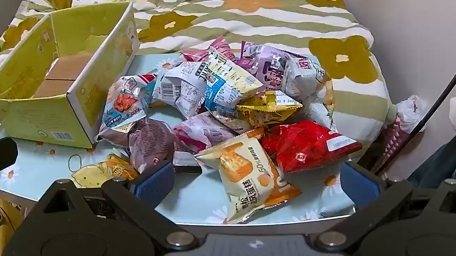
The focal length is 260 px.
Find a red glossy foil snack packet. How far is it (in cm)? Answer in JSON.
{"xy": [302, 146], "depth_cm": 28.5}
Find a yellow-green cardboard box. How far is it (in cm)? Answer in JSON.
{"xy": [66, 119], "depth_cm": 29.5}
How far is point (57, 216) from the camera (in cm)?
5.3
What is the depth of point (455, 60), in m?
0.634
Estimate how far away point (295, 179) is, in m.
0.328
